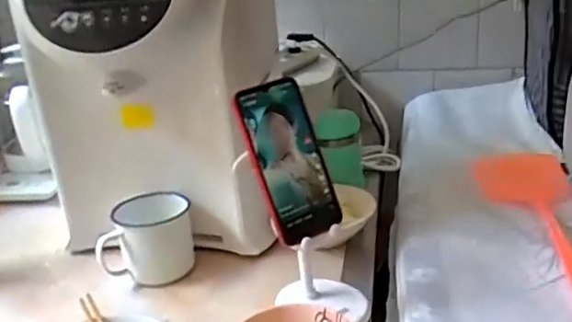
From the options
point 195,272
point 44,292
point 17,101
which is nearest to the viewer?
point 44,292

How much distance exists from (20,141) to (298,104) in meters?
0.580

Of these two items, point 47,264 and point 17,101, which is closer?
point 47,264

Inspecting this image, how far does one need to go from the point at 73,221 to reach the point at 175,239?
0.495 feet

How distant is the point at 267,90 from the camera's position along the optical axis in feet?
1.878

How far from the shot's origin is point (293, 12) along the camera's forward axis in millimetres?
1228

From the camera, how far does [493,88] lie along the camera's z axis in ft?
3.504

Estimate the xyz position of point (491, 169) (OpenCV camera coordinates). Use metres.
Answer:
(0.310, 0.013, 0.875)

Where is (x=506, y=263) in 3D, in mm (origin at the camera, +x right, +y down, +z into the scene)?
(257, 120, 677)

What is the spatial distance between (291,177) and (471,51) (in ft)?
1.983

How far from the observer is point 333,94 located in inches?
40.39

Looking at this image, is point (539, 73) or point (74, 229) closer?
point (74, 229)

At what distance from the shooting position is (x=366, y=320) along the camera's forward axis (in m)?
0.601

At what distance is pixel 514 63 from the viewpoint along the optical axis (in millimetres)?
1059

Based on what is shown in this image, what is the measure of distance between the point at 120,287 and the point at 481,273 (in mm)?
438

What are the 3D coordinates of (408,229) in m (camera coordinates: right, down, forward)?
(0.162, 0.091, 0.766)

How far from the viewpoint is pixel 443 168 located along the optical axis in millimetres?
916

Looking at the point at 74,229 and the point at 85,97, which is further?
the point at 74,229

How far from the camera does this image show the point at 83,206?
0.760 metres

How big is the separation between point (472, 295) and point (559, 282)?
101 millimetres

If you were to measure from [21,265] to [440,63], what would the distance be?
79.3 centimetres

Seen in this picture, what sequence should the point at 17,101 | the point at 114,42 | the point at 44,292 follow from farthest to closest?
the point at 17,101 → the point at 44,292 → the point at 114,42

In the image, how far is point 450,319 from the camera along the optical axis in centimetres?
58.7
